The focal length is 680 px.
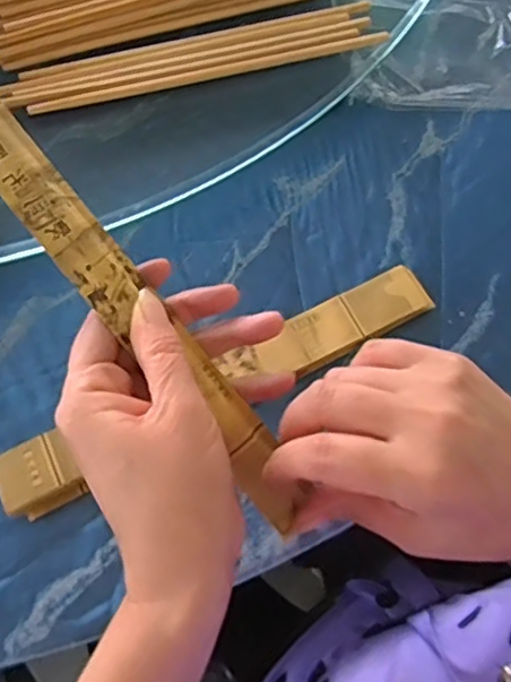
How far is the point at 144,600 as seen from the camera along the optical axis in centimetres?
26.8

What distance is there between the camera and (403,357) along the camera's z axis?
11.58 inches

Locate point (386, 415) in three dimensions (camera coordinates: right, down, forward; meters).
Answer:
(0.051, 0.028, 0.270)

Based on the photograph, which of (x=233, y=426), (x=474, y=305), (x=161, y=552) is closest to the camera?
(x=161, y=552)

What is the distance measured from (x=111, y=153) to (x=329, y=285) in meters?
0.18

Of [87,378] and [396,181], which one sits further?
[396,181]

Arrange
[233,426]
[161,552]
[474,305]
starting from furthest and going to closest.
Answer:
[474,305] → [233,426] → [161,552]

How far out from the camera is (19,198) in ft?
0.98

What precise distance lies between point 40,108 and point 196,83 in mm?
109

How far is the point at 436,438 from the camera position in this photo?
260 mm

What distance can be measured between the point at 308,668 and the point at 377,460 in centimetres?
27.0

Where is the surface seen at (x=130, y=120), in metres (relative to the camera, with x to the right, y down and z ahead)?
(-0.089, -0.160, 0.476)

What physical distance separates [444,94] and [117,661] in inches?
16.54

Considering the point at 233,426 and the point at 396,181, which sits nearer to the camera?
the point at 233,426

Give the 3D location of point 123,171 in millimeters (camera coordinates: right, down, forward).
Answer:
(-89, -118, 459)

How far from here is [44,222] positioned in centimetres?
30.0

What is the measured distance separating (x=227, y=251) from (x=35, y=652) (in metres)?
0.24

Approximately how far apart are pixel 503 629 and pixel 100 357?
21.8 cm

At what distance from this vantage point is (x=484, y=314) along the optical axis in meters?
0.43

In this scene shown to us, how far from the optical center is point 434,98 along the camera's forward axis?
1.597 ft

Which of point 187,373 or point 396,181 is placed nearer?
point 187,373

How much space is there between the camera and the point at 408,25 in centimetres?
50.3

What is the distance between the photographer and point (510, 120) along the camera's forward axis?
48.2 centimetres
